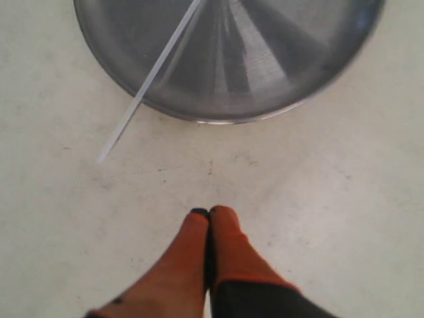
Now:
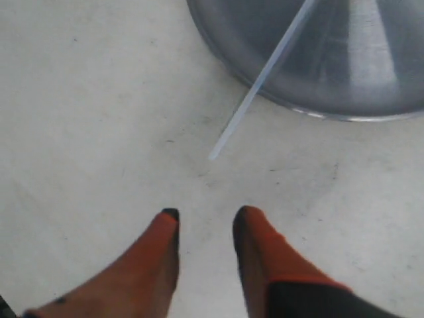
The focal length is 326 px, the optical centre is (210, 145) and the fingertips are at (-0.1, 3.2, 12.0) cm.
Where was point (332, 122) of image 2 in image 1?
[208, 126]
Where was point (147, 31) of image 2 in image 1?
[43, 47]
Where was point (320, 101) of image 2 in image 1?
[196, 108]
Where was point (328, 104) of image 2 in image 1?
[202, 110]
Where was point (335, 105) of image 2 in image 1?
[208, 111]
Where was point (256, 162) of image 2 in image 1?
[146, 164]
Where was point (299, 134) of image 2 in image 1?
[182, 138]
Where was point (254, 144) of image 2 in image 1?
[143, 148]
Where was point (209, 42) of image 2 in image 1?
[98, 56]
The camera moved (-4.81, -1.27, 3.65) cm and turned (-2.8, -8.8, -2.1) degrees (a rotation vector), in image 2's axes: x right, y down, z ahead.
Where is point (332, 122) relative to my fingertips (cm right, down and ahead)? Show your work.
Match in image 1: (208, 126)
Lens distortion: small
Corrected for the turn = (208, 126) rotated by (2.8, 8.8, 2.1) degrees = (260, 110)
Disparity in x = 260 - 332 = -72 px
Pixels from centre = 260 - 210 = 50 px
Depth = (focal length * move right - pixels from centre * move ahead) / disparity = (326 * (-4.81) - 50 * 3.65) / (-72) = (-1568.06 - 182.5) / (-72) = -1750.56 / (-72) = 24.3 cm
Right of the camera = (x - centre x) * depth / focal length = (332 - 210) * 24.3 / 326 = 9.1 cm
Down from the camera = (y - centre y) * depth / focal length = (122 - 145) * 24.3 / 326 = -1.7 cm
From the fingertips = (right, down, depth) - fingertips = (9.1, -1.7, 24.3) - (-0.1, 3.2, 12.0) = (9.2, -4.9, 12.3) cm
Is that point where the fingertips would close? no
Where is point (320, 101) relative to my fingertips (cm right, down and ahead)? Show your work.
Match in image 1: (196, 108)
Lens distortion: small
Corrected for the turn = (196, 108) rotated by (2.8, 8.8, 2.1) degrees = (248, 92)
Disparity in x = 248 - 320 = -72 px
Pixels from centre = 248 - 210 = 38 px
Depth = (focal length * move right - pixels from centre * move ahead) / disparity = (326 * (-4.81) - 38 * 3.65) / (-72) = (-1568.06 - 138.7) / (-72) = -1706.76 / (-72) = 23.7 cm
Right of the camera = (x - centre x) * depth / focal length = (320 - 210) * 23.7 / 326 = 8.0 cm
Down from the camera = (y - centre y) * depth / focal length = (101 - 145) * 23.7 / 326 = -3.2 cm
From the fingertips = (right, down, depth) - fingertips = (8.0, -3.2, 23.7) - (-0.1, 3.2, 12.0) = (8.1, -6.4, 11.7) cm
Is that point where the fingertips would close? no
